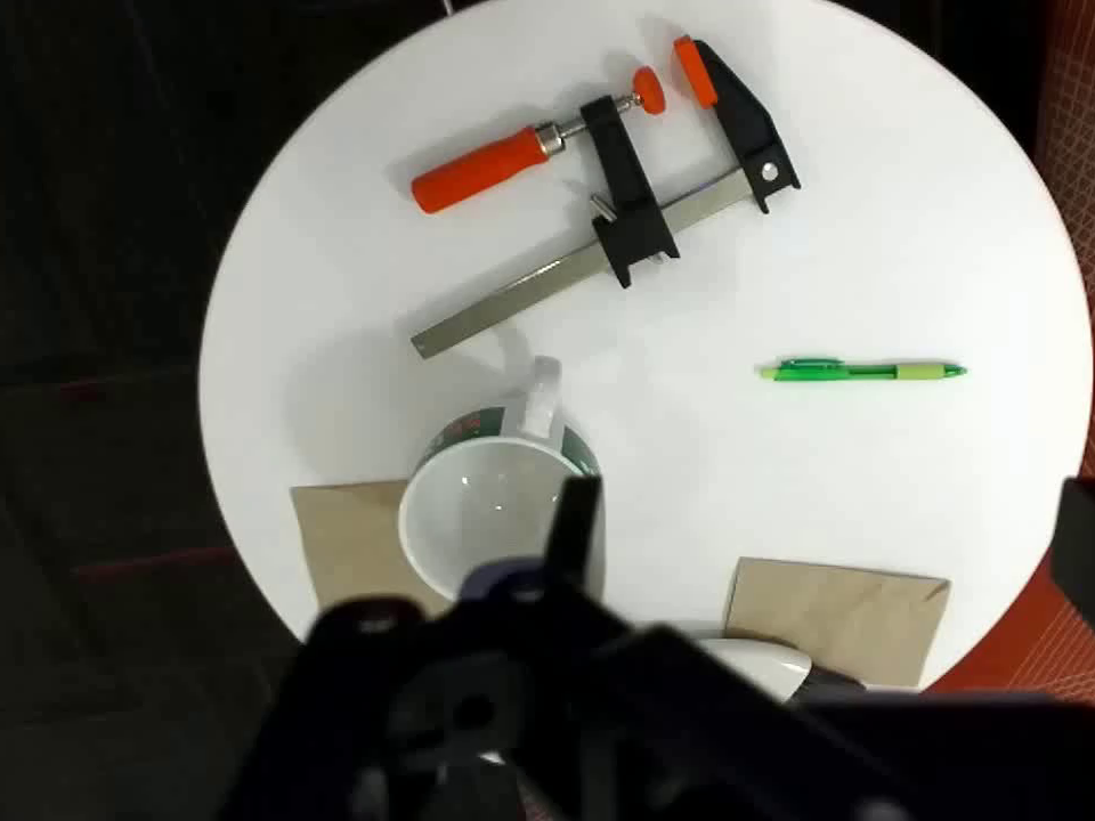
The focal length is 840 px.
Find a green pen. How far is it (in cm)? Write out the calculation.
Pixel: (796, 368)
Endpoints: (760, 370), (965, 370)
Size in the image = 965 - 760 = 205 px
Physical size ≈ 13.7 cm
Distance from the camera = focal length · physical size / size in the image = 840 · 13.7 / 205 = 56.1 cm
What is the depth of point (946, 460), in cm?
59.3
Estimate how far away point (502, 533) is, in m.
0.57
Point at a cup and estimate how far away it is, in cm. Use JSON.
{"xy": [497, 463], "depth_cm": 56.1}
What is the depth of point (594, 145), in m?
0.49
